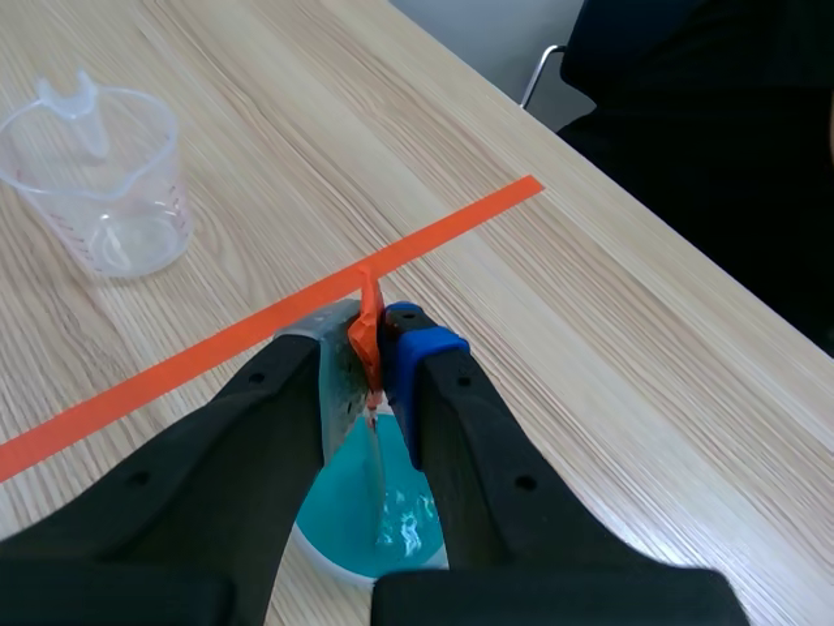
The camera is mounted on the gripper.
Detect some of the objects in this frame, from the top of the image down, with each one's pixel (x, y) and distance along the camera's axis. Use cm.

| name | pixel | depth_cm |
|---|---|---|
| black chair | [607, 37] | 66.7 |
| clear plastic measuring cup | [99, 164] | 34.2 |
| orange tape strip | [85, 419] | 28.0 |
| teal bowl | [335, 527] | 25.3 |

